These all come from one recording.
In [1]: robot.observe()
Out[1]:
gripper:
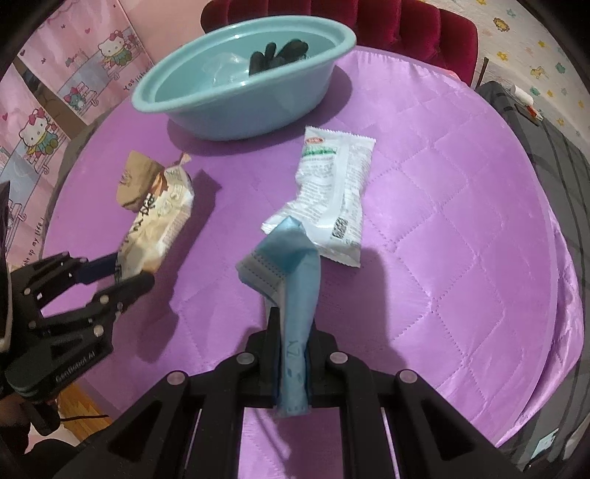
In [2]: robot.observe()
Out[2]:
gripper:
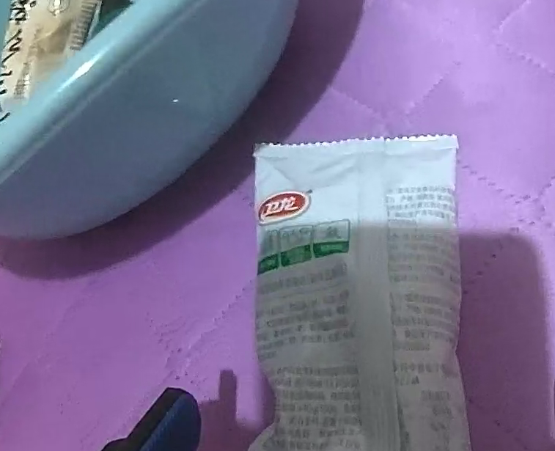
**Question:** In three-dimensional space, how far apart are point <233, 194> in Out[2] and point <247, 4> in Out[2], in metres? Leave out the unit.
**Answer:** 0.074

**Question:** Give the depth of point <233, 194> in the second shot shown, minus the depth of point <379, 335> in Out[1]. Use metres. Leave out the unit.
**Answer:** 0.028

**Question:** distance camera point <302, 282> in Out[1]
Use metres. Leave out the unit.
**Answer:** 0.102

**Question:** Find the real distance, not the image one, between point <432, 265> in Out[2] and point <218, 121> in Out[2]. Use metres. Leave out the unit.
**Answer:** 0.094

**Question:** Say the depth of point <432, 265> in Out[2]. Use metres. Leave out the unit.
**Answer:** 0.120

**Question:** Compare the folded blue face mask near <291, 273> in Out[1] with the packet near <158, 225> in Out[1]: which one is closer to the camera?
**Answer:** folded blue face mask

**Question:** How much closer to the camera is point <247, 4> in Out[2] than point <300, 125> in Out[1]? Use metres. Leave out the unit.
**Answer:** 0.096

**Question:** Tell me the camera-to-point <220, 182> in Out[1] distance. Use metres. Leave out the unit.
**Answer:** 0.217

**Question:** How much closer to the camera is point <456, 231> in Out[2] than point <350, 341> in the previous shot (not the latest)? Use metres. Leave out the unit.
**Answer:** 0.021

